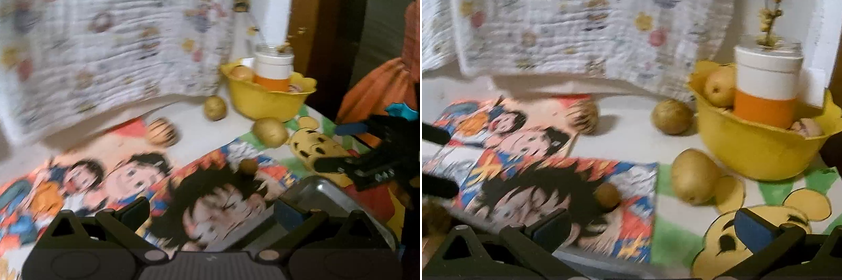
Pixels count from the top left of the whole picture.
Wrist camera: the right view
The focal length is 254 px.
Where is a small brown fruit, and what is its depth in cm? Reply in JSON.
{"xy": [607, 195], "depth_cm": 26.1}
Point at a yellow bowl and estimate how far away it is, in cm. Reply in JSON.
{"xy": [761, 150], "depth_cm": 24.6}
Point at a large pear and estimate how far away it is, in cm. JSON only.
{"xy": [693, 175], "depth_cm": 24.9}
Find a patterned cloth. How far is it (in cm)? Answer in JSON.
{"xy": [582, 1], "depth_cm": 32.1}
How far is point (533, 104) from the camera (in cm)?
44.2
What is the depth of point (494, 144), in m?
0.350
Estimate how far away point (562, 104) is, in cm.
43.9
